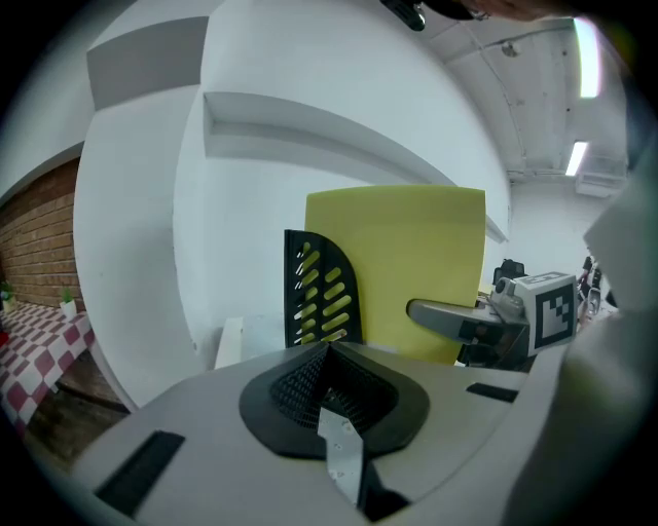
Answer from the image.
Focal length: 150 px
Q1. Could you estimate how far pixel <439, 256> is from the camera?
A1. About 5.7 inches

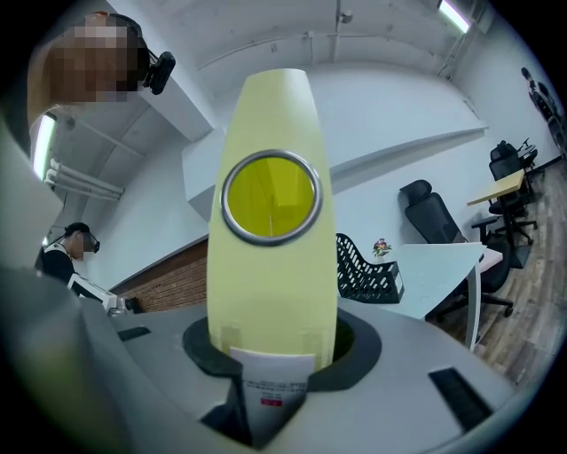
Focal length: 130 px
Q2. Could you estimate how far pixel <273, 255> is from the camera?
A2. About 2.3 inches

